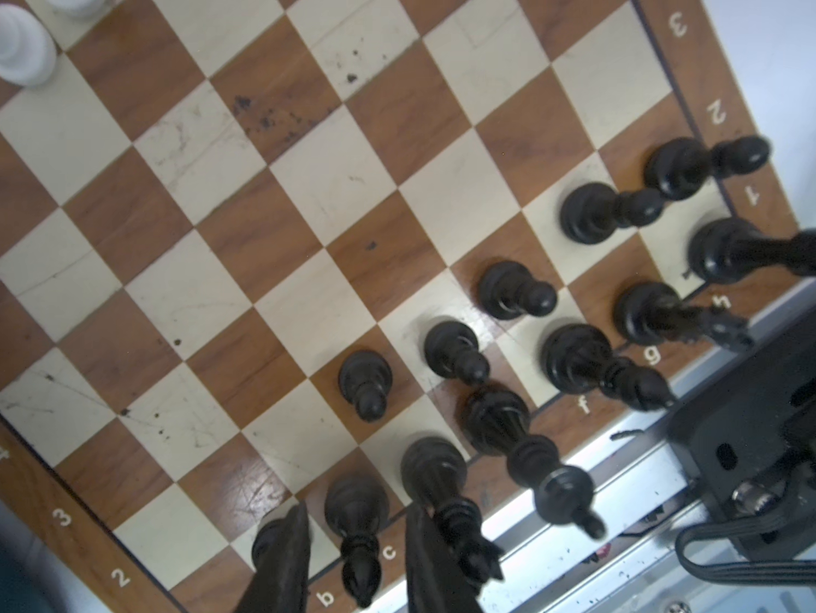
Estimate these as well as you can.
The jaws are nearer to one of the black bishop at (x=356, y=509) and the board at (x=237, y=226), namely the black bishop.
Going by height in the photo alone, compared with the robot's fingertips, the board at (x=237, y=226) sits higher.
